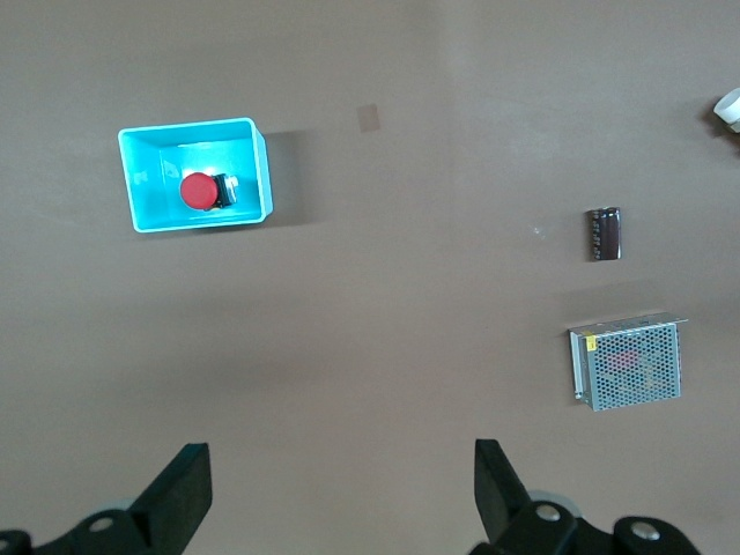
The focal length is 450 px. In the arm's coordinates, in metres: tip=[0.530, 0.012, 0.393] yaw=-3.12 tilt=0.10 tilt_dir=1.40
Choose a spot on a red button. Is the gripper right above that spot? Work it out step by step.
Red button: at (199, 190)
Where the gripper would land: (371, 273)
Gap right in the picture ~ -0.177 m
Gap up in the picture ~ 0.104 m
Picture right, in the arm's axes = (cos(yaw), sin(yaw)) = (cos(-3.12), sin(-3.12)) = (-1.000, -0.022)
Picture up, in the arm's axes = (-sin(yaw), cos(yaw)) = (0.022, -1.000)
Move = gap right * picture right + gap up * picture up = -0.177 * (-1.000, -0.022) + 0.104 * (0.022, -1.000) = (0.179, -0.100) m
Target = tip + move = (0.530, 0.012) + (0.179, -0.100) = (0.709, -0.088) m
Length of the move = sqrt(0.179**2 + (-0.100)**2) = 0.205 m
Lined up (within 0.02 m)? 0.205 >= 0.02, so no
